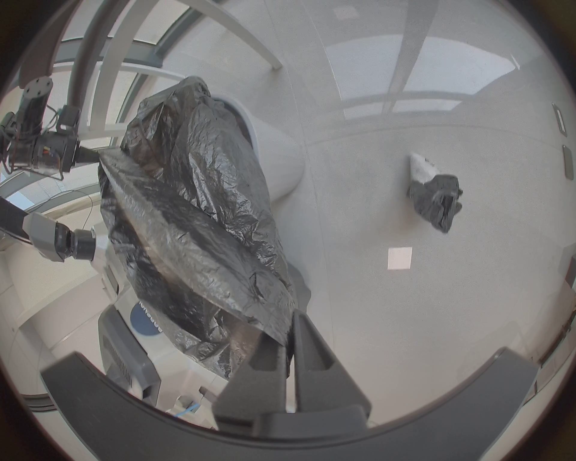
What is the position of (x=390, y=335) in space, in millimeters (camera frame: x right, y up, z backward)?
(388, -394, -448)

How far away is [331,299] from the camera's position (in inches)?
19.81

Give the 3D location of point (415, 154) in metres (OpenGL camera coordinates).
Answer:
(0.286, 0.172, -0.266)

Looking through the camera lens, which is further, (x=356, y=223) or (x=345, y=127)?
(x=356, y=223)

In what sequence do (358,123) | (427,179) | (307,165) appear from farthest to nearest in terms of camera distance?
(307,165) > (358,123) > (427,179)

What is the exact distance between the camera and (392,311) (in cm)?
42.0

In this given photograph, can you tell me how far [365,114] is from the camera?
0.284m

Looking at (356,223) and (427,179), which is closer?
(427,179)

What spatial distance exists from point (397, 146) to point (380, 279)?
1.180ft

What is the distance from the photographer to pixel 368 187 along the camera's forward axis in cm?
34.3

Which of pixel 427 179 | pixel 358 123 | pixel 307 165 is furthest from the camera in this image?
pixel 307 165

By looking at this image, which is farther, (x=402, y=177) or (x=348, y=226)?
(x=348, y=226)

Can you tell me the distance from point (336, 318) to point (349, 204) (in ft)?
1.383

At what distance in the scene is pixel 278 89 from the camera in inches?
13.21

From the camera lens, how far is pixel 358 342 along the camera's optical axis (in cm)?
51.9

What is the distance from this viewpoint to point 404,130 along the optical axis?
0.260 metres

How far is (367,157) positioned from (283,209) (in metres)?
0.265

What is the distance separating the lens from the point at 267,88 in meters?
0.345

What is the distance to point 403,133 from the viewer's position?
264 mm

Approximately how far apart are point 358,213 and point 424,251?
21.4cm

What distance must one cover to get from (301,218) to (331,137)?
23.1 cm

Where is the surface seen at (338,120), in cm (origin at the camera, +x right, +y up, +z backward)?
(12.2, 26.3, -31.4)

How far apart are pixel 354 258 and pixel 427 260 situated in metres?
0.211
